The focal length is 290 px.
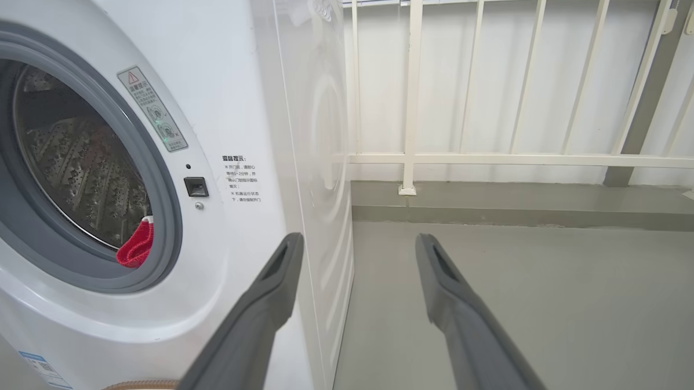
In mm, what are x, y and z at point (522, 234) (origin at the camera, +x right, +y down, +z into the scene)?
(612, 139, 975)

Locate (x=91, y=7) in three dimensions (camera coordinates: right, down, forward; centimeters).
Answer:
(-21.4, -15.7, 22.3)

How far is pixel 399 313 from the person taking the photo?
68.9 cm

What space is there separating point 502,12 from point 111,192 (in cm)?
119.6

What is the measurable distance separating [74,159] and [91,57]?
38.9 cm

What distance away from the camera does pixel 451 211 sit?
105.0 centimetres

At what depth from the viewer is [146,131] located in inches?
10.96

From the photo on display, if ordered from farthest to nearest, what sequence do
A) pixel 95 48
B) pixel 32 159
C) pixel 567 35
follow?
pixel 567 35 > pixel 32 159 > pixel 95 48

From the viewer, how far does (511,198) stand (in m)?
1.099

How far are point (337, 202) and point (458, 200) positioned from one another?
2.399 feet

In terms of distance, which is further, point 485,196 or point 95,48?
point 485,196

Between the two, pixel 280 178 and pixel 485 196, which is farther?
pixel 485 196

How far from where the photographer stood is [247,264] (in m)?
0.303

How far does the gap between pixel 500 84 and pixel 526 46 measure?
0.450ft

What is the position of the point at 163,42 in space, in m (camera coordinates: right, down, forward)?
(-0.146, -0.122, 0.219)

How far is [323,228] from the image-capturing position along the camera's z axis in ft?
1.408

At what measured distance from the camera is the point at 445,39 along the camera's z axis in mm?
942

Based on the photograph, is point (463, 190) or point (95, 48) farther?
point (463, 190)

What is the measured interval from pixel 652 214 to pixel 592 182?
0.753 feet

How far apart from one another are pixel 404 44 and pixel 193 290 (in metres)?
0.934

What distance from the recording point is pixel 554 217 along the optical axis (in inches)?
40.43

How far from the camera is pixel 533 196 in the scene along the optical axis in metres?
1.105

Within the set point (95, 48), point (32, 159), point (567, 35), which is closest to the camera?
point (95, 48)
